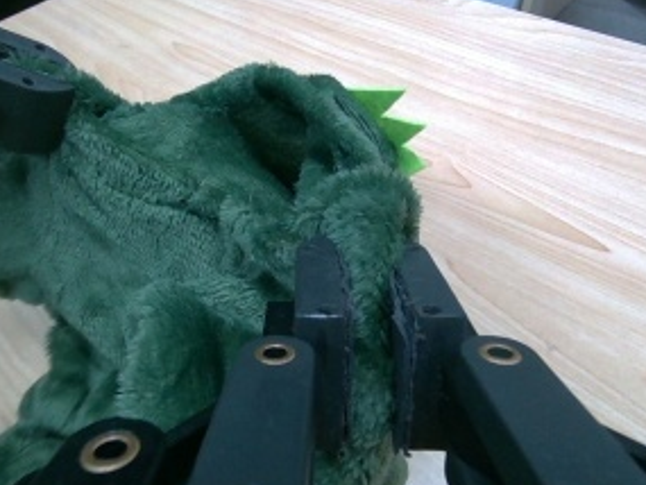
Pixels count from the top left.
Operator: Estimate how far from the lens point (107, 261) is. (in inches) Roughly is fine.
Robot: 5 in
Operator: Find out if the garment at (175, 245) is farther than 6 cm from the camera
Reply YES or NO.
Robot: YES
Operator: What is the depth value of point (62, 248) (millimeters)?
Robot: 139 mm
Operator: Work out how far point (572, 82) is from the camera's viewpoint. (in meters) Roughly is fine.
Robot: 0.31 m
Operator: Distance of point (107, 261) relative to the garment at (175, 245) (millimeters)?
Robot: 26 mm
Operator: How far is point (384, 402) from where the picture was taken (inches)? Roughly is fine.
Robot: 3 in
